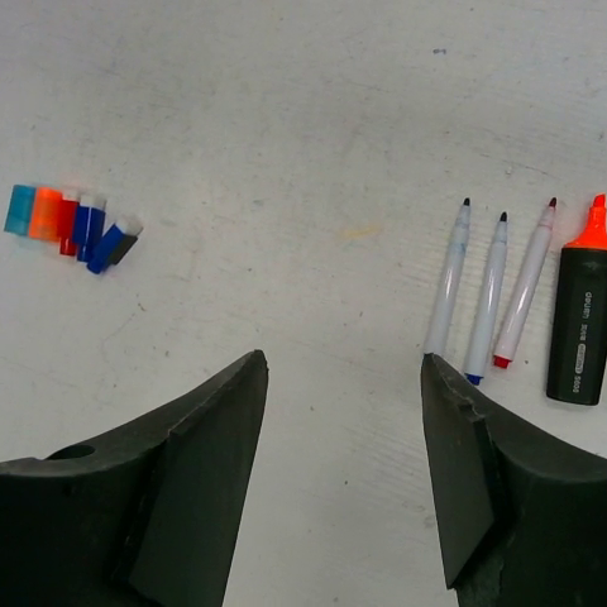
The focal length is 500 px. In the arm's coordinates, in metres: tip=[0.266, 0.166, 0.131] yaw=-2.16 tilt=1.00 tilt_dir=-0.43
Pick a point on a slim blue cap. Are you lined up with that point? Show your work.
Slim blue cap: at (22, 202)
Going straight down, the gripper lands at: (404, 362)
Offset right in the image ≈ -0.239 m
Offset up in the image ≈ 0.097 m
Image right, in the arm's axes = (cos(yaw), sin(yaw)) = (cos(-2.16), sin(-2.16)) = (-0.556, -0.831)
Image up, in the arm's axes = (-sin(yaw), cos(yaw)) = (0.831, -0.556)
Move = offset right · image right + offset up · image up = -0.239 · (-0.556, -0.831) + 0.097 · (0.831, -0.556) = (0.213, 0.145) m
Target = tip + move = (0.266, 0.166) + (0.213, 0.145) = (0.479, 0.311) m
Length of the move = √(0.213² + 0.145²) = 0.258 m
Lined up (within 0.02 m)? 0.258 ≥ 0.02, so no
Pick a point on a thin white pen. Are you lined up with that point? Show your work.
Thin white pen: at (541, 237)
Going straight down, the gripper lands at: (404, 362)
Offset right in the image ≈ 0.069 m
Offset up in the image ≈ 0.062 m
Image right, in the arm's axes = (cos(yaw), sin(yaw)) = (cos(-2.16), sin(-2.16)) = (-0.556, -0.831)
Image up, in the arm's axes = (-sin(yaw), cos(yaw)) = (0.831, -0.556)
Move = offset right · image right + offset up · image up = 0.069 · (-0.556, -0.831) + 0.062 · (0.831, -0.556) = (0.013, -0.092) m
Target = tip + move = (0.266, 0.166) + (0.013, -0.092) = (0.279, 0.074) m
Length of the move = √(0.013² + (-0.092)²) = 0.093 m
Lined up (within 0.02 m)? 0.093 ≥ 0.02, so no
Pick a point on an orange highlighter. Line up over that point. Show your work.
Orange highlighter: at (592, 258)
Going straight down, the gripper lands at: (404, 362)
Offset right in the image ≈ 0.090 m
Offset up in the image ≈ 0.049 m
Image right, in the arm's axes = (cos(yaw), sin(yaw)) = (cos(-2.16), sin(-2.16)) = (-0.556, -0.831)
Image up, in the arm's axes = (-sin(yaw), cos(yaw)) = (0.831, -0.556)
Move = offset right · image right + offset up · image up = 0.090 · (-0.556, -0.831) + 0.049 · (0.831, -0.556) = (-0.009, -0.102) m
Target = tip + move = (0.266, 0.166) + (-0.009, -0.102) = (0.257, 0.064) m
Length of the move = √((-0.009)² + (-0.102)²) = 0.102 m
Lined up already (within 0.02 m)? 0.102 ≥ 0.02, so no
